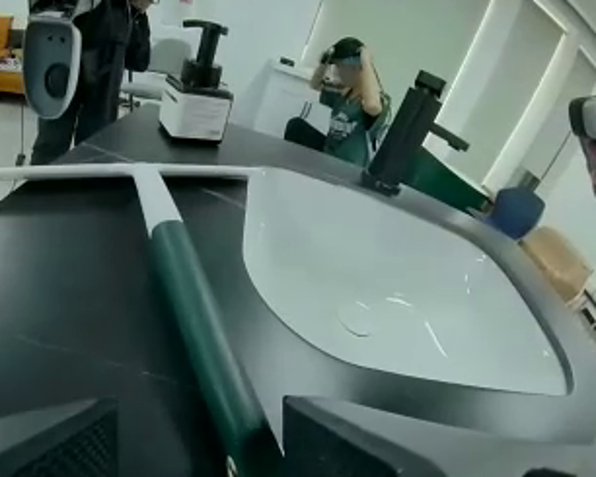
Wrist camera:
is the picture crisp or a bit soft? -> it's a bit soft and grainy, especially in the background.
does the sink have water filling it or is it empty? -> the sink looks empty.
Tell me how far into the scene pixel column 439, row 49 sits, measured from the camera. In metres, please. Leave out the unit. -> 2.74
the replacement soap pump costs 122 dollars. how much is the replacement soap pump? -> 122 dollars
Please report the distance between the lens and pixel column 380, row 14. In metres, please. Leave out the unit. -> 2.51
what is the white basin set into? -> a black countertop
